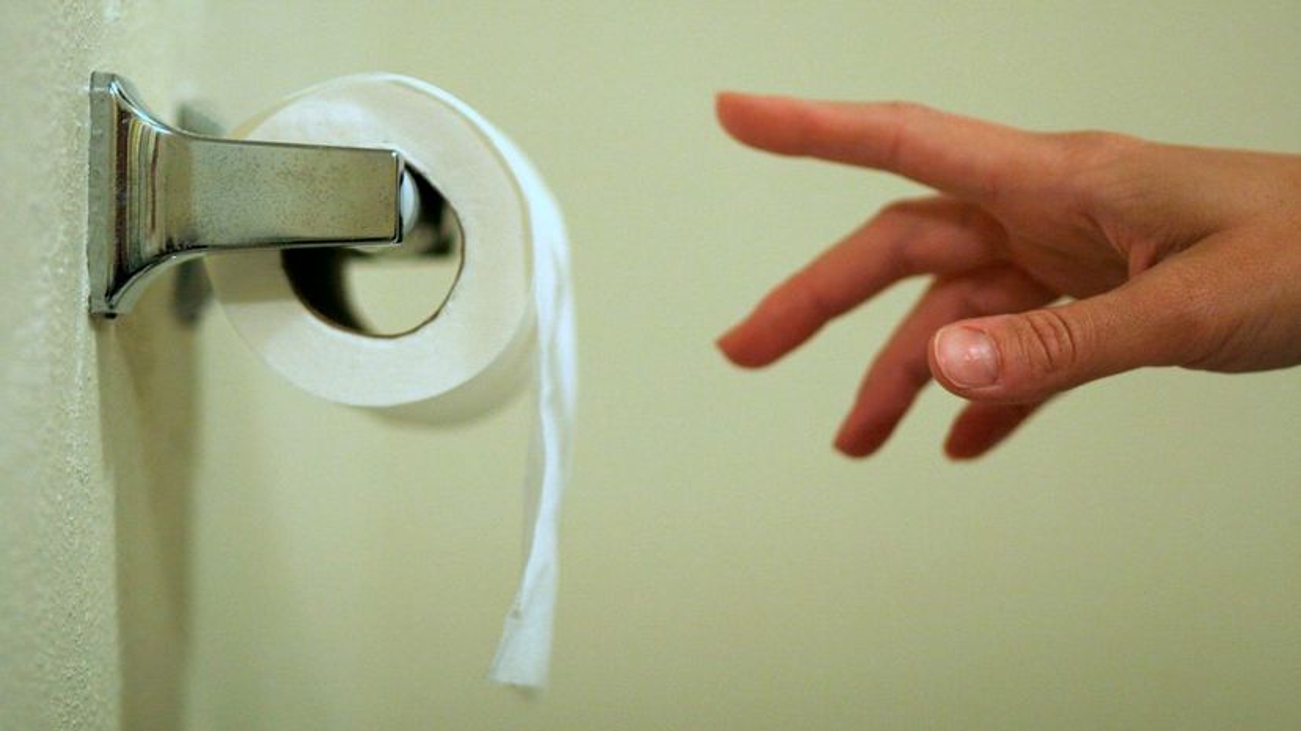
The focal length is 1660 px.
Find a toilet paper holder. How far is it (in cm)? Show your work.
Pixel: (225, 195)
Endpoints: (90, 195), (439, 198)
Size in the image = sqrt((439 - 90)^2 + (198 - 195)^2) = 349 px
True size ≈ 8.0 cm
Distance from the camera = focal length * true size / size in the image = 1660 * 8.0 / 349 = 38.1 cm
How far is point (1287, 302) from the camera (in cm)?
46.6
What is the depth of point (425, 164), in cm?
41.7
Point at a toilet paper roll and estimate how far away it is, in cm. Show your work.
Pixel: (467, 324)
Endpoints: (354, 79), (542, 683)
Size in the image = sqrt((542 - 354)^2 + (683 - 79)^2) = 633 px
True size ≈ 16.2 cm
Distance from the camera = focal length * true size / size in the image = 1660 * 16.2 / 633 = 42.5 cm
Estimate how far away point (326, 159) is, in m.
0.388
